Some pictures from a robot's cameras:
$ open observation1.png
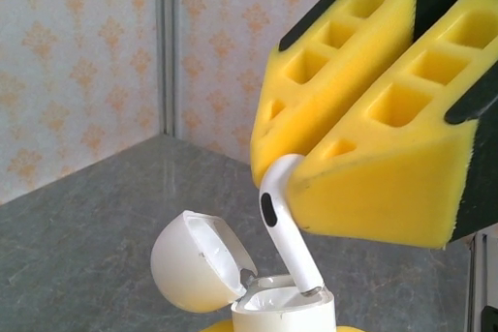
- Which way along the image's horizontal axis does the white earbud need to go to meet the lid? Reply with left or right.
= left
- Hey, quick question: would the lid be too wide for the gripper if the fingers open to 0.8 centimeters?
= Yes
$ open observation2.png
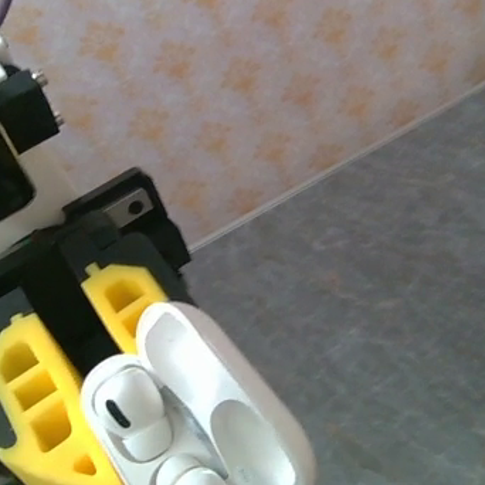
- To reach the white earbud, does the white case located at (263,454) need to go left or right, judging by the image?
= left
